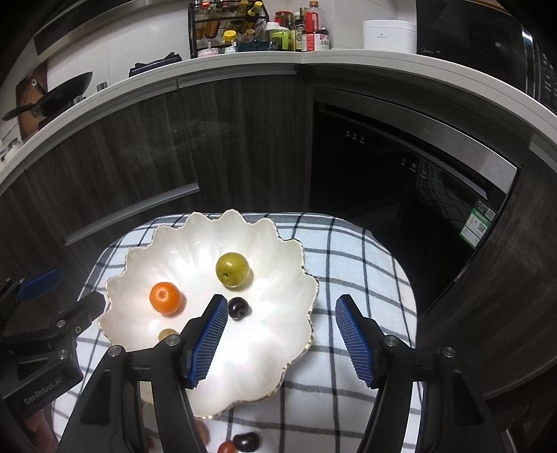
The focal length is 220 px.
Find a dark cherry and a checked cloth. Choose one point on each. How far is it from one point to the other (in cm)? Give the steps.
Dark cherry: pixel (238, 307), depth ≈ 25.1 cm
Checked cloth: pixel (348, 250), depth ≈ 34.2 cm
Difference in the image plane ≈ 17.5 cm
Depth difference = 34.2 - 25.1 = 9.1 cm
Total distance = √(difference in the image plane² + depth difference²) = √(17.5² + 9.1²) = 19.7 cm
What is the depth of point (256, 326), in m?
0.255
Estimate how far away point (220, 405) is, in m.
0.149
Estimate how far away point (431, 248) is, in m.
0.385
